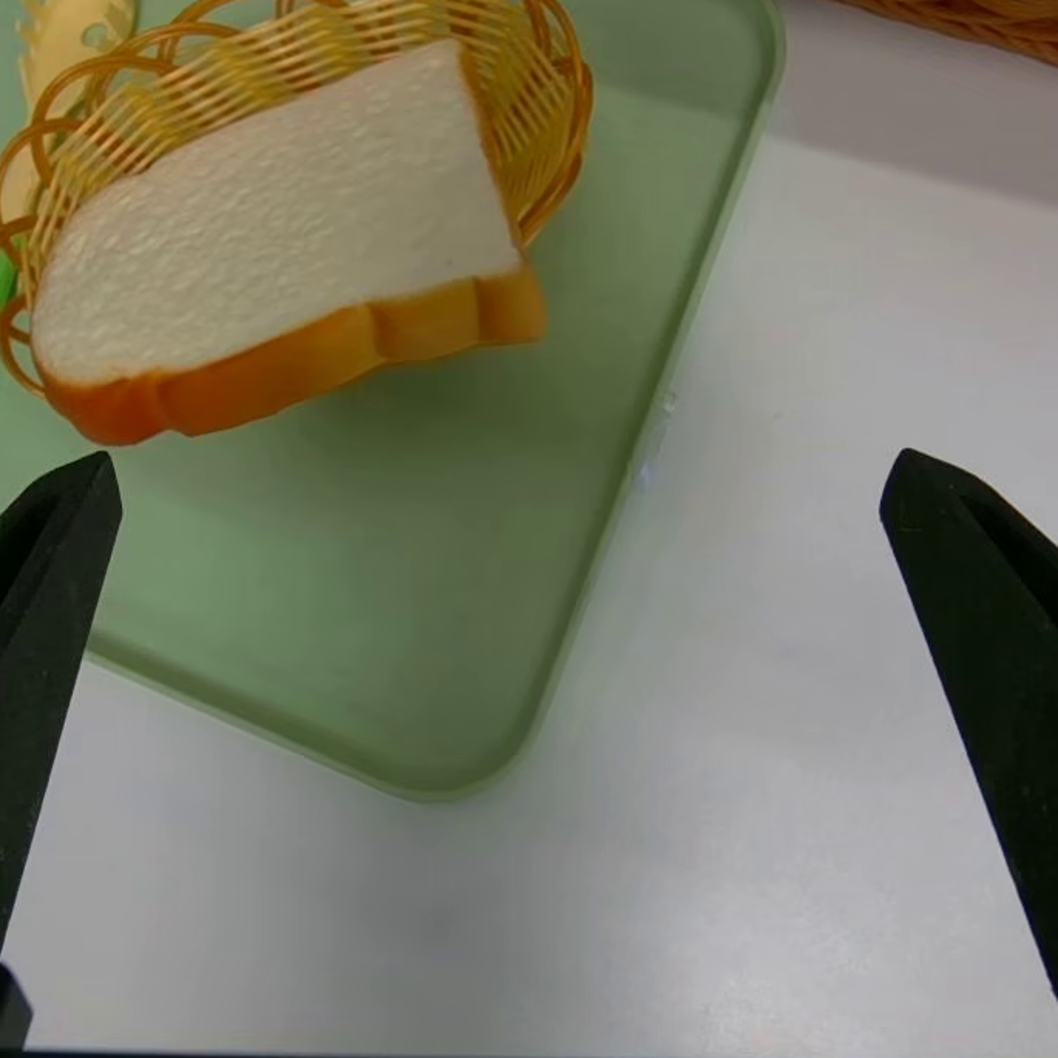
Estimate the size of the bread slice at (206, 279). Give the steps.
Physical size ≈ 12.7 cm
Endpoints: (33, 336), (496, 186)
Size in pixels = √((496 − 33)² + (336 − 186)²) = 487 px
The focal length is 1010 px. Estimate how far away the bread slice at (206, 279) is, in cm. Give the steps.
Depth = focal length × physical size / size in pixels = 1010 × 12.7 / 487 = 26.3 cm
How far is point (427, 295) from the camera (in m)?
0.23
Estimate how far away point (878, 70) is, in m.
0.30
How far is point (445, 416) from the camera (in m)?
0.31
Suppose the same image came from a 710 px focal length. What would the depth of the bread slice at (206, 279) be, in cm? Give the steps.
Depth = focal length × physical size / size in pixels = 710 × 12.7 / 487 = 18.5 cm
